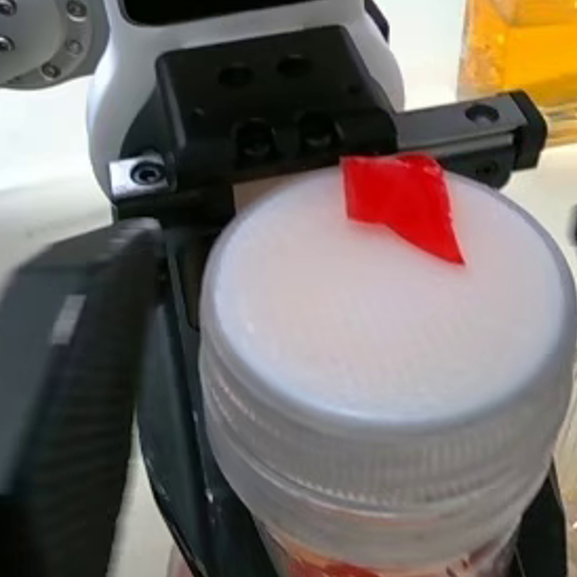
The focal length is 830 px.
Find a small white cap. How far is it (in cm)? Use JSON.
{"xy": [388, 380], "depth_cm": 8.1}
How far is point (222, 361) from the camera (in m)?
0.087
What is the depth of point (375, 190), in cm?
10.1
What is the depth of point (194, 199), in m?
0.128
